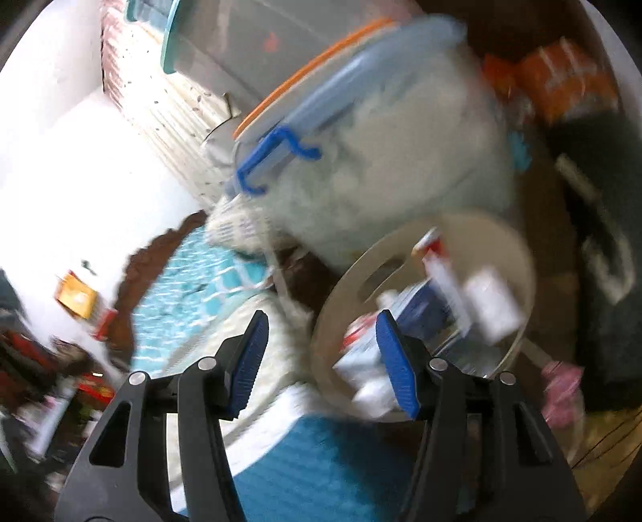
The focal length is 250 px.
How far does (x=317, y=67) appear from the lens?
18.5 cm

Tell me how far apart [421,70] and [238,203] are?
50.1cm

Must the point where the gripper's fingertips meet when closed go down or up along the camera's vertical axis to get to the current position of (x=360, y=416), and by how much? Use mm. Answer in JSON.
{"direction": "down", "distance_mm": 79}

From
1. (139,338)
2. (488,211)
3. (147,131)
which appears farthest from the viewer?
(147,131)

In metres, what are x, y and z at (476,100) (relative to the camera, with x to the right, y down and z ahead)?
(0.142, -0.144, 0.157)

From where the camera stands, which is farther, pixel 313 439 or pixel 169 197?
pixel 169 197

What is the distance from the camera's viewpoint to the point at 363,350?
17.8cm

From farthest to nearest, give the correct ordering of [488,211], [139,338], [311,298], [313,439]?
[139,338] > [311,298] > [488,211] > [313,439]

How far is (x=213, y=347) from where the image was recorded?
0.405 m

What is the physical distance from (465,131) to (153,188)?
2652mm

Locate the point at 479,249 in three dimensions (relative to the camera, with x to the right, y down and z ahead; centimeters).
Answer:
(15.9, -1.0, 21.2)

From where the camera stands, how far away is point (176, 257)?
1.928m

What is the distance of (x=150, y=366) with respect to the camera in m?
0.830

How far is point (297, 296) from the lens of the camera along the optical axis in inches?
21.37

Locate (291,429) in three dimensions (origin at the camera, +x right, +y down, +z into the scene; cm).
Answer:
(-2.4, 13.7, 16.5)

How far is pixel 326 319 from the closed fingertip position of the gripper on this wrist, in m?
0.148

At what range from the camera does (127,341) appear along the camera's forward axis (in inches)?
65.64

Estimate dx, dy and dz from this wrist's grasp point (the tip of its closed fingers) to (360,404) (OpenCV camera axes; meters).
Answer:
(0.029, 0.075, 0.037)

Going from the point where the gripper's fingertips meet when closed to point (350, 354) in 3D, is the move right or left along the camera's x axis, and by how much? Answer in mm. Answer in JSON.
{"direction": "right", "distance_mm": 23}

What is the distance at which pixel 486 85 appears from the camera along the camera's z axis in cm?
16.9

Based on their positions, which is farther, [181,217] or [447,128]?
[181,217]

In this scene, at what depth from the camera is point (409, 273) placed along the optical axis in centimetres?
30.5

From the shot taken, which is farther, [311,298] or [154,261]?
[154,261]

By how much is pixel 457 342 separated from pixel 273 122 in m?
0.284

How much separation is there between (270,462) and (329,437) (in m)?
0.065

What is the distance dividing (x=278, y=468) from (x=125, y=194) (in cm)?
266.9

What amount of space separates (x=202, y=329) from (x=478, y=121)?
68.2 centimetres
